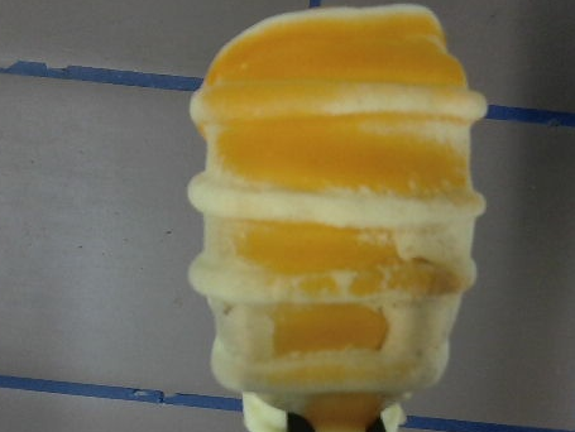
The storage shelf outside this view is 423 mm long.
i need the depth for pixel (383, 342)
(Unit: inches) No need to be exact. Digits only.
6
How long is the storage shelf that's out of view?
423 mm
From the camera, how far is pixel (317, 263) (inches)? No need to be exact. Digits only.
5
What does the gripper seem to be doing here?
Holding or grasping a ridged object
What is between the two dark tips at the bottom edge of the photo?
The lower end of the orange-and-cream object
what depth is pixel (254, 212) at
(Unit: inches) No need to be exact. Digits only.
5
what is distance of the spot at (335, 229) to the camera
(Unit: inches) No need to be exact. Digits only.
5
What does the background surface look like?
It is a plain grey surface crossed by blue lines that look like tape.
